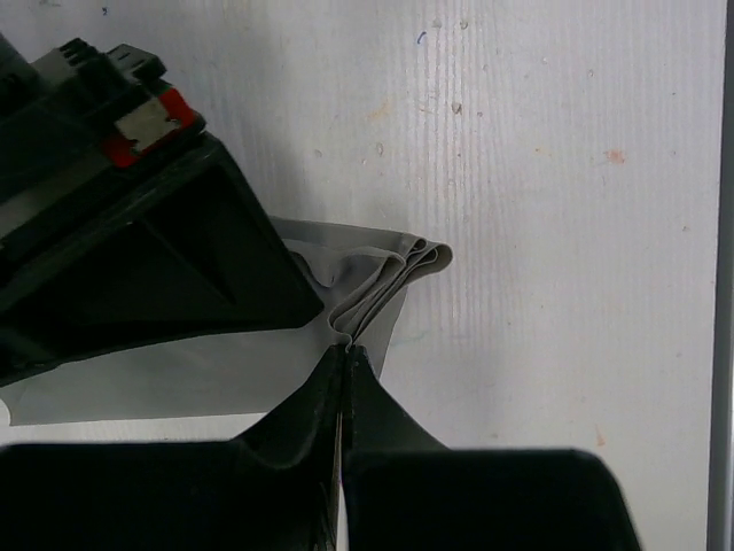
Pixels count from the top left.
distance from camera to the spot at pixel (608, 442), in inches?
~8.4 inches
How far is the spot at pixel (110, 408) from where the picture was taken, in inches?
~7.4 inches
What is the Euclidean distance between the spot at pixel (608, 442) and the spot at pixel (457, 350), in inches?
~3.5 inches
what's the real distance the spot at pixel (434, 425) to the spot at pixel (627, 74)
Measure in inches.
~6.8 inches
